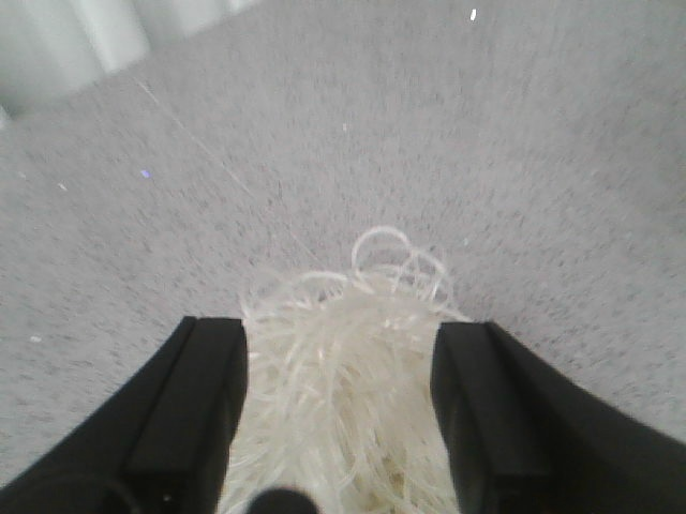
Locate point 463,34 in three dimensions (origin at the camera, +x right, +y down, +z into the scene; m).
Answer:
(0.105, -0.175, 0.465)

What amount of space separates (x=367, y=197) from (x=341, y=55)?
0.17 meters

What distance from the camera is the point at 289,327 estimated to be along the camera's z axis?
27.4 cm

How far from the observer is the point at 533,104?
1.331ft

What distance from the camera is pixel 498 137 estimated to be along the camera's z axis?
386 millimetres

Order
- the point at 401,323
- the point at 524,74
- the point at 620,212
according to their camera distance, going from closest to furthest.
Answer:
the point at 401,323 < the point at 620,212 < the point at 524,74

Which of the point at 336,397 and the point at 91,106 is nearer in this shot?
the point at 336,397

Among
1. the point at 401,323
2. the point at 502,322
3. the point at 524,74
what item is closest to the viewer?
the point at 401,323

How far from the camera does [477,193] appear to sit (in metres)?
0.35

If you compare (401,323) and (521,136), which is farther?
(521,136)

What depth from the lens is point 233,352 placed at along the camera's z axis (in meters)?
0.10

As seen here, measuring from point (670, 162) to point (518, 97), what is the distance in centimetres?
11.5

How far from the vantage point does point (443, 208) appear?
1.145ft

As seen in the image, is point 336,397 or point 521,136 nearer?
point 336,397

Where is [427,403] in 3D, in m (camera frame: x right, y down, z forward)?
(0.037, 0.075, 0.234)

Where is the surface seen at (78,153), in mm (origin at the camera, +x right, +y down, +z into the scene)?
(-201, -60, 402)

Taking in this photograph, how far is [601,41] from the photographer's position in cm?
44.7

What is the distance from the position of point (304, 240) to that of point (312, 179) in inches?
2.12

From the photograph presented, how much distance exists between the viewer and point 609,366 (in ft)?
0.92

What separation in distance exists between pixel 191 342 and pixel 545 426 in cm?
6.4

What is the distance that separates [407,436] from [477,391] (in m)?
0.15

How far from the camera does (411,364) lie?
0.24 meters

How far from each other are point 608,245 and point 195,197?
0.889 feet
